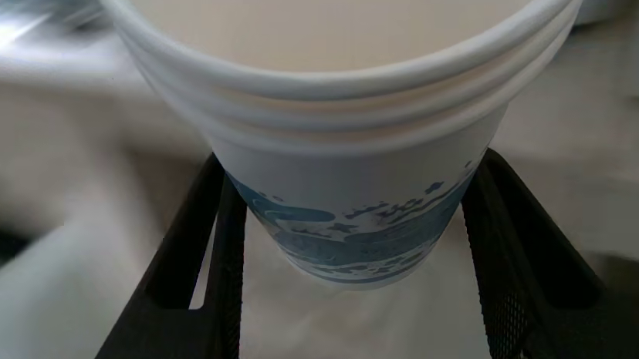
### How far back from the lens is the point at <459, 304>? Report lengths in centimeters. Reply in plain English.
The estimated depth of the point at <459, 304> from the camera is 81.1 centimetres.

### Can you tell how far the point at <339, 352> is from the camera? Report lengths in centimeters. Reply in plain English.
The point at <339, 352> is at a depth of 91.6 centimetres.

### Find the depth of the point at <113, 150>. Report lengths in centimeters. Reply in plain English.
Along the camera's viewing axis, the point at <113, 150> is 93.6 centimetres out.

